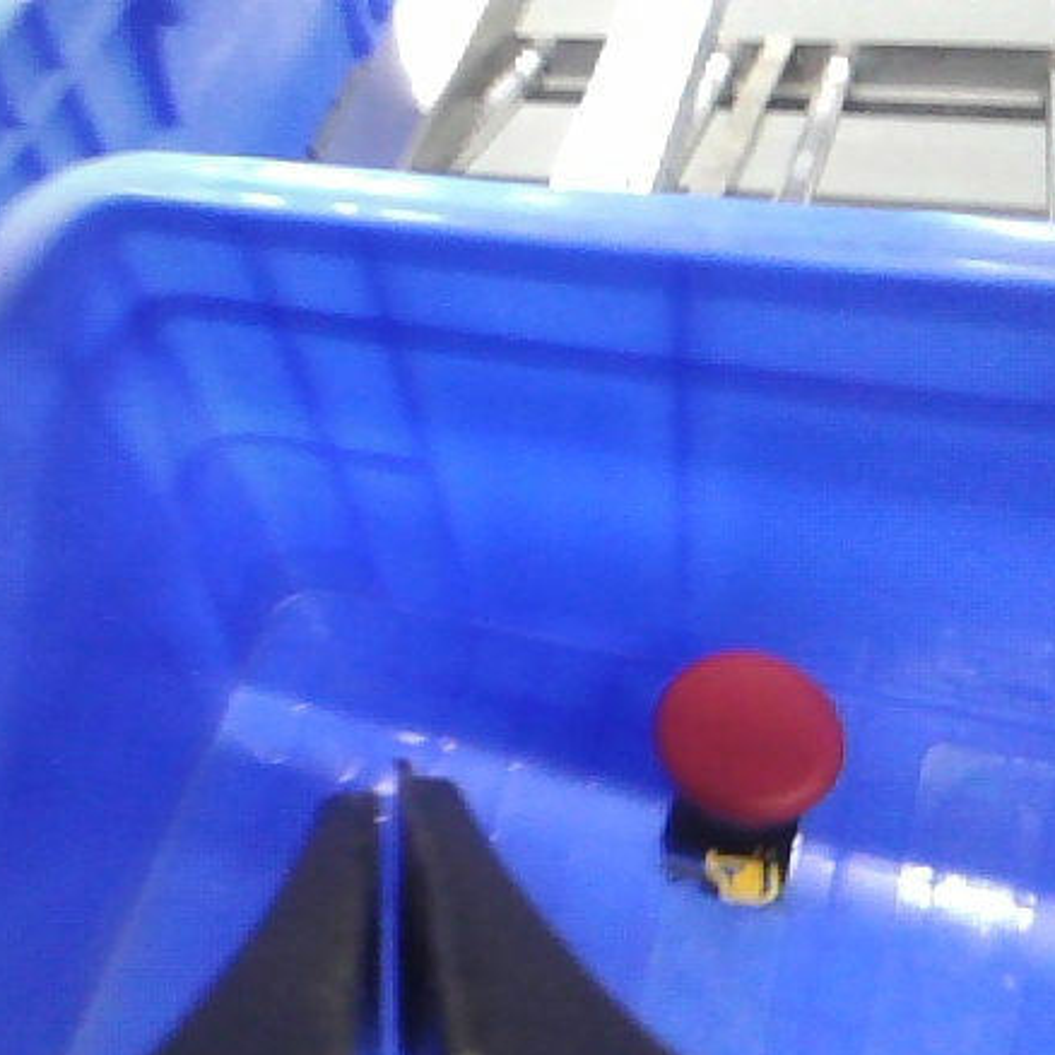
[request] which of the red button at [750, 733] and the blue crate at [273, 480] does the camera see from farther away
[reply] the blue crate
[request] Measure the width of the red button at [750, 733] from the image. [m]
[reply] around 0.038 m
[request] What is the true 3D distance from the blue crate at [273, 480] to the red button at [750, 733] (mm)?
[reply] around 152 mm
